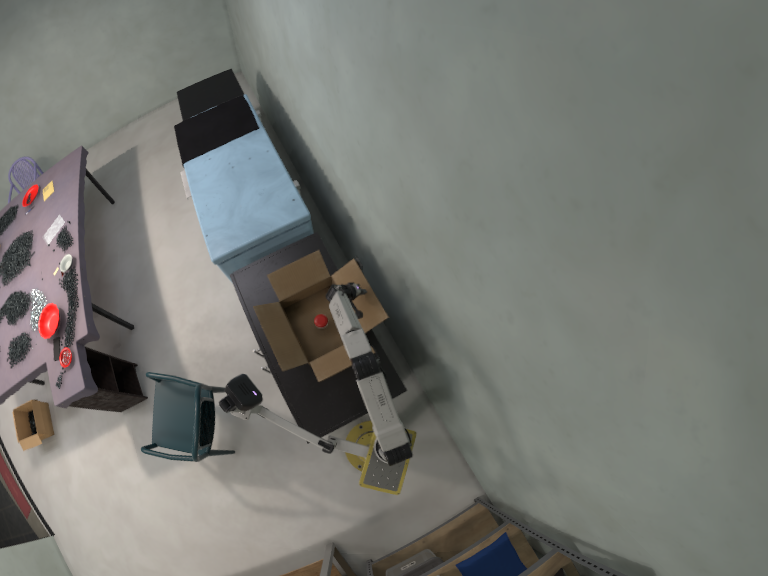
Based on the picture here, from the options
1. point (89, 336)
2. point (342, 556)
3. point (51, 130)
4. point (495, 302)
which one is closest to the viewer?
point (495, 302)

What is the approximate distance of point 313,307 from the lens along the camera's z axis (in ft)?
5.078

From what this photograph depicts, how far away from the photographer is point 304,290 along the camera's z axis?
148.1 cm

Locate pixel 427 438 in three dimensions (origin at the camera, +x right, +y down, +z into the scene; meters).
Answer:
(0.295, 1.019, 2.131)

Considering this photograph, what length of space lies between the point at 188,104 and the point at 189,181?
0.882m

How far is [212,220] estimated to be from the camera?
1.643 m

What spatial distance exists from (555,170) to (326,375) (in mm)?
1068

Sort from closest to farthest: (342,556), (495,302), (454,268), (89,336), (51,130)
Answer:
(495,302), (454,268), (89,336), (342,556), (51,130)

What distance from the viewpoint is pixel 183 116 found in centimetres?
197.1

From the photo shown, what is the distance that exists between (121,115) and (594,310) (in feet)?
15.473

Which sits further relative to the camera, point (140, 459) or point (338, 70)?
point (140, 459)

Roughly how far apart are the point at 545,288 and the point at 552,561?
1198 mm

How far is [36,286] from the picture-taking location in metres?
1.493

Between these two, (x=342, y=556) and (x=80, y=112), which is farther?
(x=80, y=112)

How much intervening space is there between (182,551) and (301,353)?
2021 mm

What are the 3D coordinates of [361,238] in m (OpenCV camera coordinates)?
(-0.127, -0.279, 1.896)

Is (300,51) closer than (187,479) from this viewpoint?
Yes

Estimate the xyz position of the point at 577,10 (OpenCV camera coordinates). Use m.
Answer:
(0.268, -0.384, 0.302)

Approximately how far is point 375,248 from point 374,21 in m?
1.139

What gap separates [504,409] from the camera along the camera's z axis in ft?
3.820

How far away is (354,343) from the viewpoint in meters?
1.042

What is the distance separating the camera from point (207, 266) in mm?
2441

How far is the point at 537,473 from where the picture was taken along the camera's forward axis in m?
1.113
